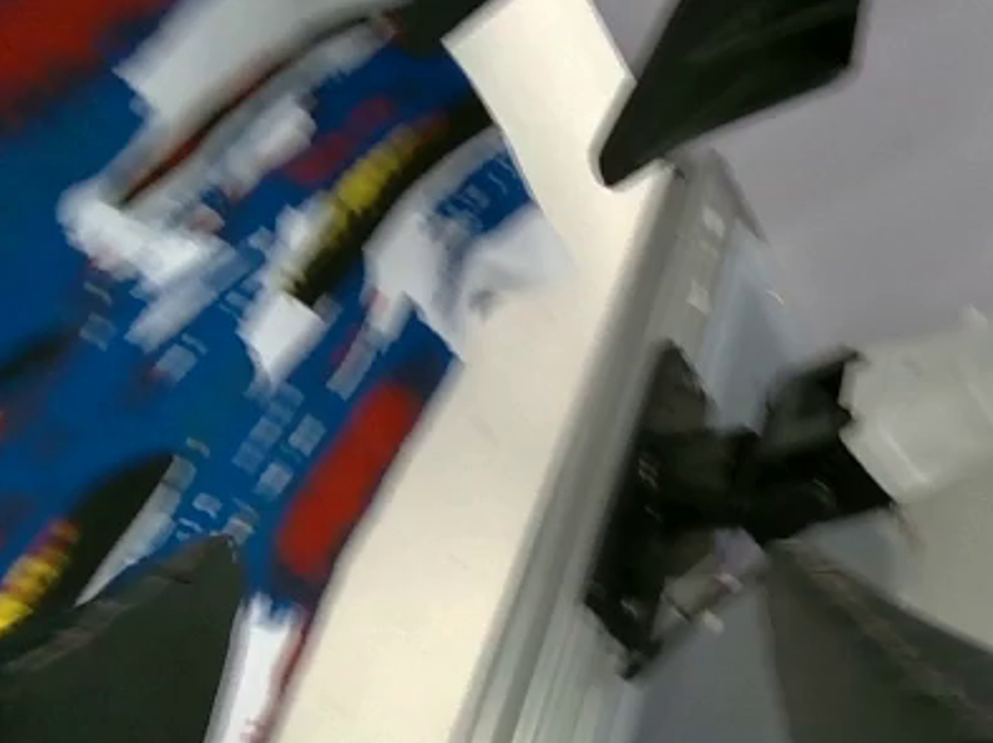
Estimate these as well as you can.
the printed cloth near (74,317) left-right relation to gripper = left
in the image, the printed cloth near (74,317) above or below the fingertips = above
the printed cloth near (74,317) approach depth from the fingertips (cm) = 11.8
